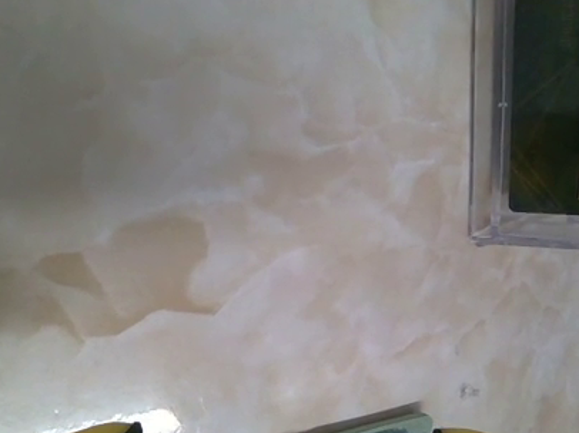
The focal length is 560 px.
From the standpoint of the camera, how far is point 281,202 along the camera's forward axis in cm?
15.3

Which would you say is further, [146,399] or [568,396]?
[568,396]

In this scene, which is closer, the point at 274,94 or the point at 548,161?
the point at 274,94

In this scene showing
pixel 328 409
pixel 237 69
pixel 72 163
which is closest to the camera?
pixel 72 163

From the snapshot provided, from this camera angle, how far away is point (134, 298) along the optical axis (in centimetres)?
12.8

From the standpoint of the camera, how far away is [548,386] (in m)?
0.281

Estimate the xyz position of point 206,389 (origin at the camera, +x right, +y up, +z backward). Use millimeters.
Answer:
(-22, -45, -145)

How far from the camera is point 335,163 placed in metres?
0.164

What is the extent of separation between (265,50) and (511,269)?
153 millimetres

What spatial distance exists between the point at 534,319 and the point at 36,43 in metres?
0.237

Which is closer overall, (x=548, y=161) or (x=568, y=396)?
(x=548, y=161)

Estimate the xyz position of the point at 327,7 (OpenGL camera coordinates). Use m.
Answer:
(0.010, 0.056, -0.154)

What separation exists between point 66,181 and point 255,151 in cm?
4.9

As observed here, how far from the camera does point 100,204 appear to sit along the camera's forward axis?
120 millimetres

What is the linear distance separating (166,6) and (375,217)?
89mm

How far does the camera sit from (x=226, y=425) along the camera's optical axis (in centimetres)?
15.1

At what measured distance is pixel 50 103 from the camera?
4.39 inches

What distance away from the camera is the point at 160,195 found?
0.424ft

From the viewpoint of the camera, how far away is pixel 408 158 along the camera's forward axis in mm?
184

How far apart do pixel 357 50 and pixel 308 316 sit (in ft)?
0.257

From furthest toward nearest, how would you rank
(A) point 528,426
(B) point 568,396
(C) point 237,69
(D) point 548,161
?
(B) point 568,396, (A) point 528,426, (D) point 548,161, (C) point 237,69

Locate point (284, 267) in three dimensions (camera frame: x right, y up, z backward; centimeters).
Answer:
(-0.1, -1.4, -15.6)

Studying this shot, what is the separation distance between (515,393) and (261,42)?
0.207 meters
